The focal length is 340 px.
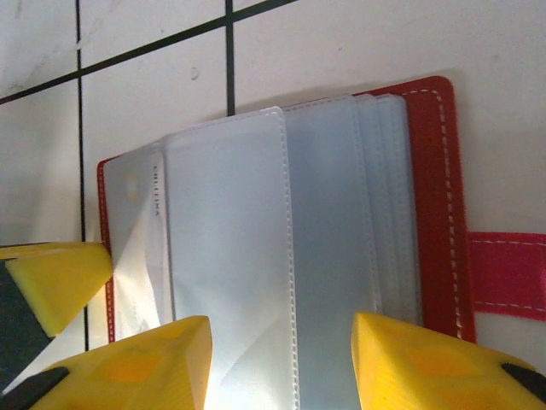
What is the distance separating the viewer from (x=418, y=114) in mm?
96

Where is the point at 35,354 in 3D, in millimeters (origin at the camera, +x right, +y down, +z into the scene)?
(-92, 57, 129)

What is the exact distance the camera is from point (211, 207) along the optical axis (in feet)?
0.36

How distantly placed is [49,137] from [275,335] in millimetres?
180

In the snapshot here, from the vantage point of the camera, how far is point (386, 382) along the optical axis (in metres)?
0.07

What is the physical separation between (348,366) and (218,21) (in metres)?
0.13

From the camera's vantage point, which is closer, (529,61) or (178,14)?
(529,61)

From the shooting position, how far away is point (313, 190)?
0.10 meters

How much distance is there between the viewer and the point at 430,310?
0.309 feet

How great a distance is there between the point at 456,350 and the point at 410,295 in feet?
0.08

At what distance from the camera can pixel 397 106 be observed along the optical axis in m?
0.10

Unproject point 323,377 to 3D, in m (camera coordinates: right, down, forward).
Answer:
(0.015, 0.048, 0.096)

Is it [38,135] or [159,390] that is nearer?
[159,390]

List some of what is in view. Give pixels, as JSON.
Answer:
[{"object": "clear sleeves", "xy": [230, 256]}]

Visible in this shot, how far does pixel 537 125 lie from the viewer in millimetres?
83

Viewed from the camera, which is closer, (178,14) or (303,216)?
(303,216)

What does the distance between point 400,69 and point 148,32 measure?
0.377ft

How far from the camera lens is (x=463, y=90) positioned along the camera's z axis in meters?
0.09
